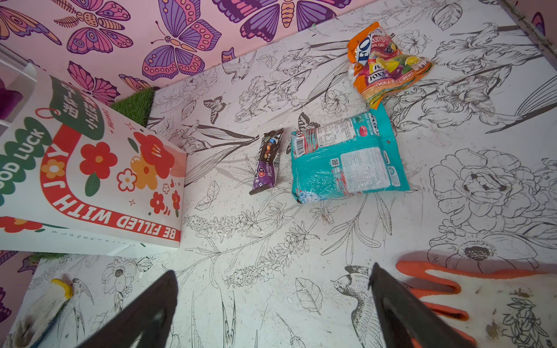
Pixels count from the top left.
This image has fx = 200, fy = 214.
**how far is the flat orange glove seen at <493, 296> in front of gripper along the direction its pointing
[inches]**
2.5in

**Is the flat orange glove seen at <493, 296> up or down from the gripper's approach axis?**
down

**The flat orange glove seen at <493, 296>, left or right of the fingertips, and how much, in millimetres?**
right by 222mm

